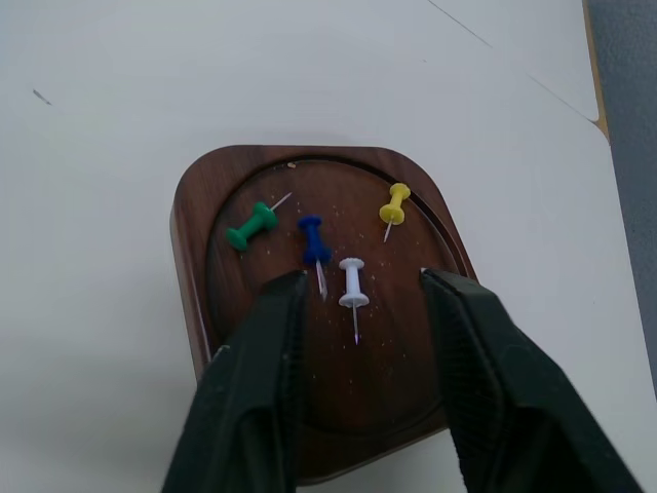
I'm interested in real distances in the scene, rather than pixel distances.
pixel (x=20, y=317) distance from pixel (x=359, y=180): 0.113 m.
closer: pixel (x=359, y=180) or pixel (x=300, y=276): Pixel (x=300, y=276).
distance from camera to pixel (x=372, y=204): 0.153 m.
